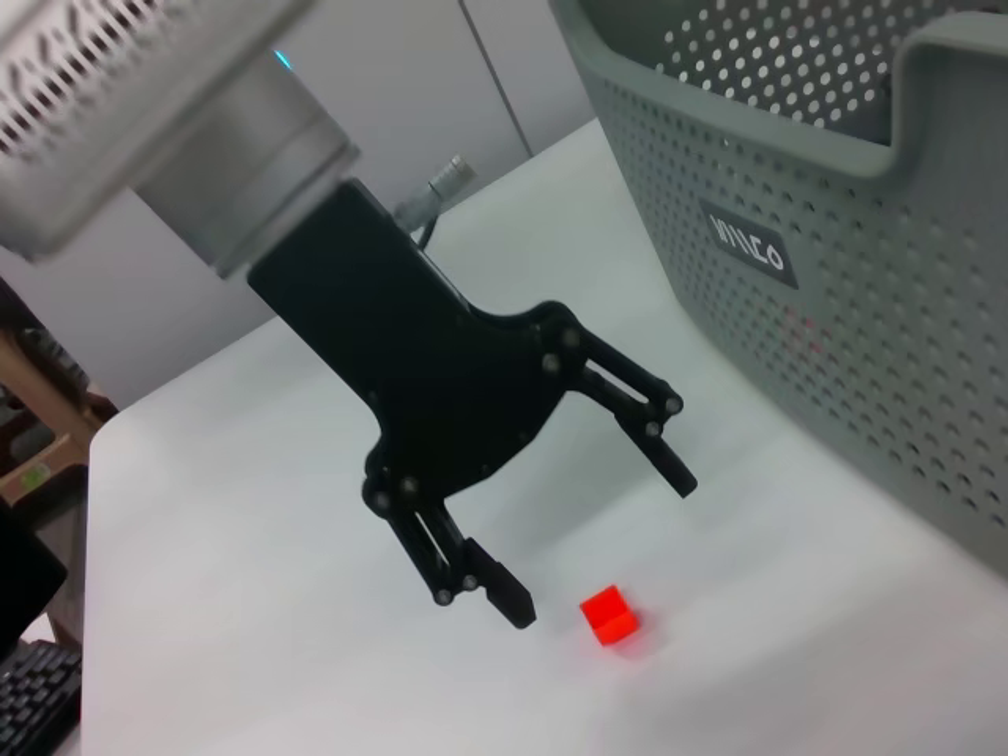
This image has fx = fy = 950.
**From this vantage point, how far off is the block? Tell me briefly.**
The block sits about 34.0 centimeters away.

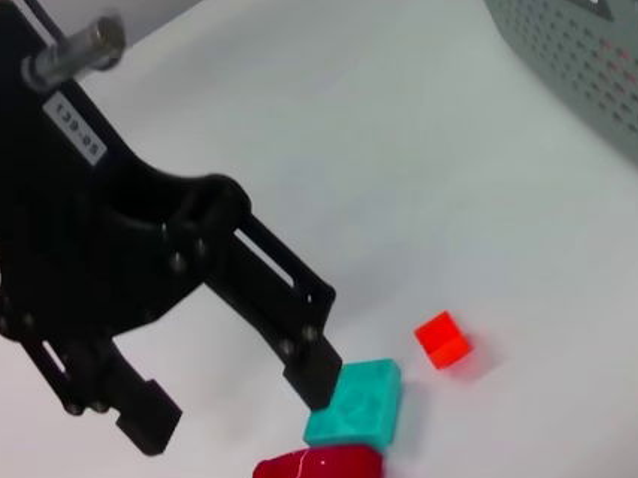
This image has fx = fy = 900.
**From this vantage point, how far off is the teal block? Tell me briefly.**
The teal block sits about 33.3 centimeters away.

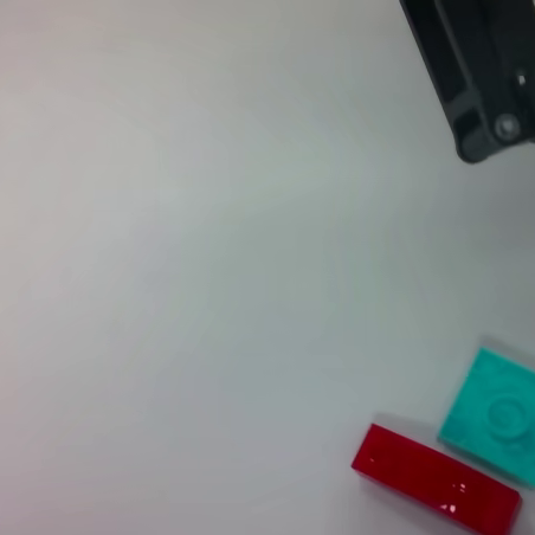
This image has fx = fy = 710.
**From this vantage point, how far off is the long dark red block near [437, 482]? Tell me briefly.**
The long dark red block near [437, 482] sits about 21.0 centimeters away.

